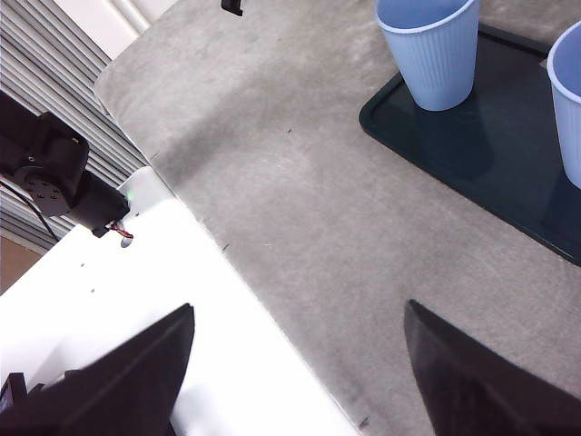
Given the gripper's current pointing direction, how far ahead of the fingertips is the tray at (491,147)? Roughly is fine. -> about 25 centimetres
Which gripper-frame move puts the fingers right at the blue cup at (430,34)? Roughly is fine. -> 10 centimetres to the right, then 9 centimetres up, then 24 centimetres forward
You're trying to reach the tray. Move left or right? -> right
